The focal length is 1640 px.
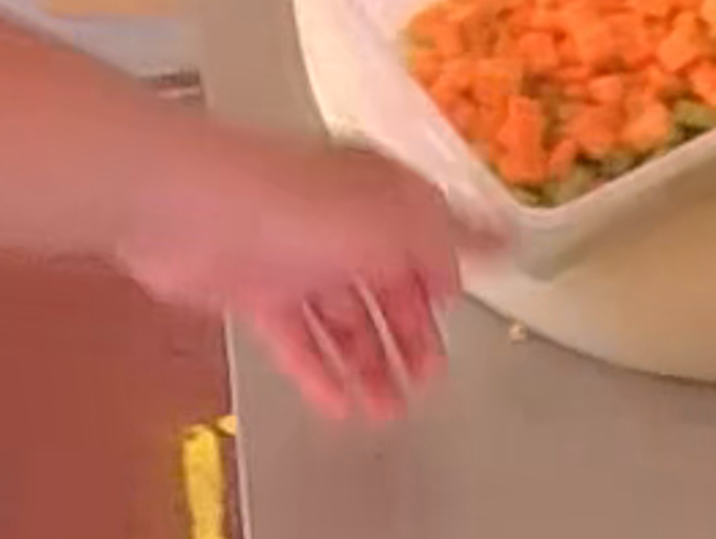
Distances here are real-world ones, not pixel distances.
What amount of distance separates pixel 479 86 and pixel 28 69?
260 mm

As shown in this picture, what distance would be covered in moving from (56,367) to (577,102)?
1045 mm

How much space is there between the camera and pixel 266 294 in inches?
25.37

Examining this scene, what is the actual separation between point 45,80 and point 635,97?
0.289 meters

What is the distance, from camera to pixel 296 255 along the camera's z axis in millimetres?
597

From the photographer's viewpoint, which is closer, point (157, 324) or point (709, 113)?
point (709, 113)

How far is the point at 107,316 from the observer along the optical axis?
1696 millimetres

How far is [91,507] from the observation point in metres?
1.646

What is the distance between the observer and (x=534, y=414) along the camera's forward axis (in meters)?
0.789

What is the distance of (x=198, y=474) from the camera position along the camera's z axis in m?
1.668

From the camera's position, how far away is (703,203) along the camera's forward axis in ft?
2.449

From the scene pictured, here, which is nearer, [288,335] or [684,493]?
[288,335]

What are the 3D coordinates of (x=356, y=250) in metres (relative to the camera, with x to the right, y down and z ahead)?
(0.000, -0.007, 0.596)

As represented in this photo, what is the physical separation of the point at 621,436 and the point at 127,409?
3.168 feet

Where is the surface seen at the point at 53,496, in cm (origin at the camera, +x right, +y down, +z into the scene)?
(-29.8, 22.2, 164.6)

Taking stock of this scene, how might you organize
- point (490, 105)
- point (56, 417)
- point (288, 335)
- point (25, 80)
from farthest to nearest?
point (56, 417) > point (490, 105) > point (288, 335) > point (25, 80)

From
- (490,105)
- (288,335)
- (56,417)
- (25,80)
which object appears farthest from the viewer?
(56,417)

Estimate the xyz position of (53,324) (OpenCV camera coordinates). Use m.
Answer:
(-0.309, 0.055, 1.694)

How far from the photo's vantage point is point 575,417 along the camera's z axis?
786 millimetres

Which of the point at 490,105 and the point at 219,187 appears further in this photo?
the point at 490,105

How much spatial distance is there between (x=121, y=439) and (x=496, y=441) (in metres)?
0.933

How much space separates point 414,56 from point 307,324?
0.168m

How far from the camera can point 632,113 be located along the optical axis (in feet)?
2.355
